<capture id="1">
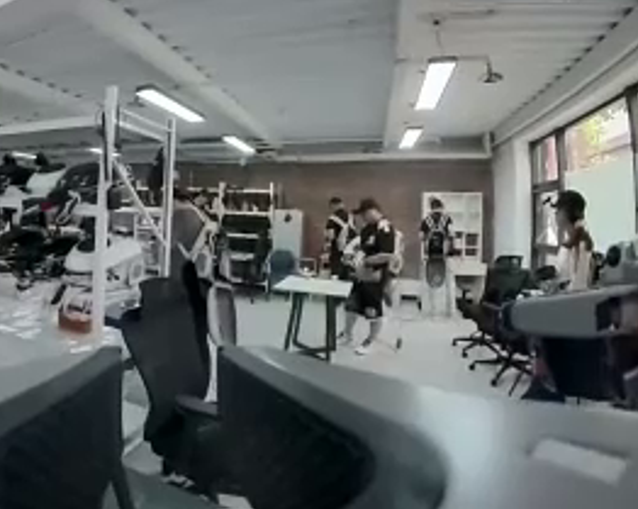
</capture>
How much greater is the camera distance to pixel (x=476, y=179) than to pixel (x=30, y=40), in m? Pixel (x=476, y=179) sits 3.65 meters further back.
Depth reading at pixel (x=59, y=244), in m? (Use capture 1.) I'd say 1.75 meters.
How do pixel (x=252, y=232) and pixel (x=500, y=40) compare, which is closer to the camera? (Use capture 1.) Closer: pixel (x=500, y=40)
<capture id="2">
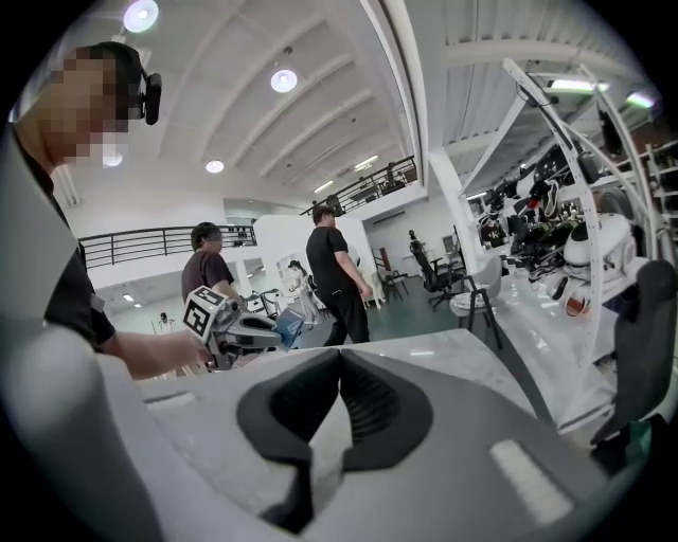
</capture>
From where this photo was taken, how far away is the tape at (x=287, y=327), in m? 0.30 meters from the camera.
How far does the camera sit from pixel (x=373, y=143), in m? Roughly 6.16 meters from the viewpoint.
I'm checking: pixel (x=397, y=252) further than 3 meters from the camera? Yes
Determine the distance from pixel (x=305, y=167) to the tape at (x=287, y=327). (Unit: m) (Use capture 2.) Roughly 8.43 meters in a straight line.
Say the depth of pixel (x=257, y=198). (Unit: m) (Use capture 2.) Depth: 6.50 meters.
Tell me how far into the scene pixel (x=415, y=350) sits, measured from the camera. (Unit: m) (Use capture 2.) Estimated at 0.56 meters.
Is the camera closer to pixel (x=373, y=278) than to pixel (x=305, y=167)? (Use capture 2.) Yes
